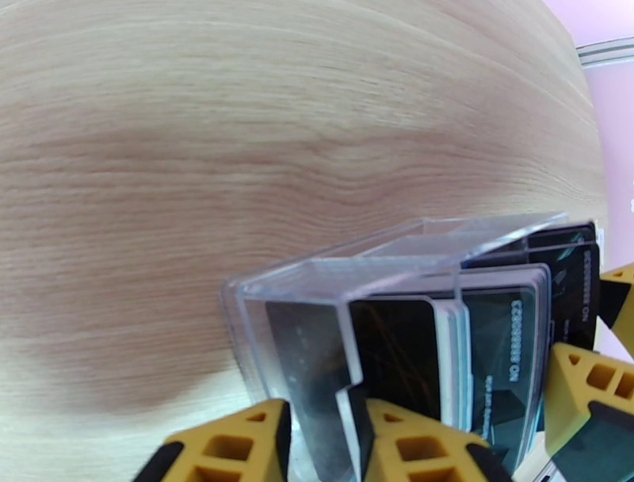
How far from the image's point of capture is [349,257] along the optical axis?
5.02 inches

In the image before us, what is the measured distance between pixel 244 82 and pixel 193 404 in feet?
0.37

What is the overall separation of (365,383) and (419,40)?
163mm

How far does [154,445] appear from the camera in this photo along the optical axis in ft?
0.30

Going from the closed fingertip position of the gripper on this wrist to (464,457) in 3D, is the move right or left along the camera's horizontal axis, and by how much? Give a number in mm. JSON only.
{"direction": "right", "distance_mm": 30}

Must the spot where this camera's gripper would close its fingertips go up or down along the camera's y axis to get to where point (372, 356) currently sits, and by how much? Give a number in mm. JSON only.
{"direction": "up", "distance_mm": 18}

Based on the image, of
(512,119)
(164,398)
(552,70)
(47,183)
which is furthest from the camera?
(552,70)

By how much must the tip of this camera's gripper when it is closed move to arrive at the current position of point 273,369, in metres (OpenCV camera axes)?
(-0.018, -0.007, 0.018)

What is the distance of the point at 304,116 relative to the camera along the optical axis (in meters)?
0.12

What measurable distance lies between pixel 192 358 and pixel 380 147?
0.11m

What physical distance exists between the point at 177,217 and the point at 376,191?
0.08 metres

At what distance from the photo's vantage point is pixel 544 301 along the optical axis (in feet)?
0.27

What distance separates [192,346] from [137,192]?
52 millimetres

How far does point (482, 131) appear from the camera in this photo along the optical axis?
0.558 feet

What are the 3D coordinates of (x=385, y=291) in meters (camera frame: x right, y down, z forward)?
(0.018, 0.012, 0.089)

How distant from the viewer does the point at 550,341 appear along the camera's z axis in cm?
9.6

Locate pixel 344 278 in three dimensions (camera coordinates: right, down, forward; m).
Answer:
(0.007, 0.009, 0.100)

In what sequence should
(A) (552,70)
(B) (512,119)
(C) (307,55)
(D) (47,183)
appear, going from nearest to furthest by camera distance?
1. (D) (47,183)
2. (C) (307,55)
3. (B) (512,119)
4. (A) (552,70)

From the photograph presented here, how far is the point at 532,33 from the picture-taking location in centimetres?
23.0

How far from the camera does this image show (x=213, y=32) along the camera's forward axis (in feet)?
0.32

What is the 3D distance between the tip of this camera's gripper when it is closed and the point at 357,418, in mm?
10

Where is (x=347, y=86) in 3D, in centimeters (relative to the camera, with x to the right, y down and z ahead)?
(1.1, -6.5, 12.4)

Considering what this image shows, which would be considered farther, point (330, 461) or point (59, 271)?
point (330, 461)

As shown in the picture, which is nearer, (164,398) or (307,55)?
(164,398)

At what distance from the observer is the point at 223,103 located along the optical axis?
101 millimetres

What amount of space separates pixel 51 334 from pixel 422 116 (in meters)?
0.18
